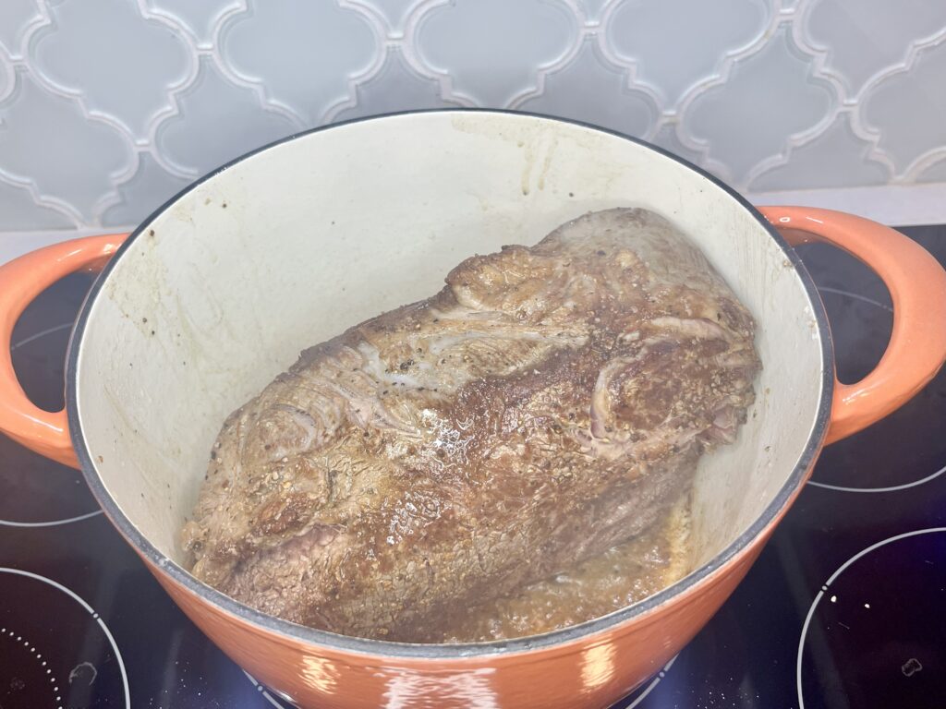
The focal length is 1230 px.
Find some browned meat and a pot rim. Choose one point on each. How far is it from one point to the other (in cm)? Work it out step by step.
Browned meat: at (480, 431), depth ≈ 47.7 cm
Pot rim: at (463, 646), depth ≈ 37.4 cm
Offset in the image plane ≈ 6.0 cm
Depth offset = 47.7 - 37.4 = 10.3 cm
Total distance = √(offset in the image plane² + depth offset²) = √(6.0² + 10.3²) = 11.9 cm
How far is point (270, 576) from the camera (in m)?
0.470
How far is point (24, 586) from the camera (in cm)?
51.7
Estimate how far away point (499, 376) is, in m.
0.485
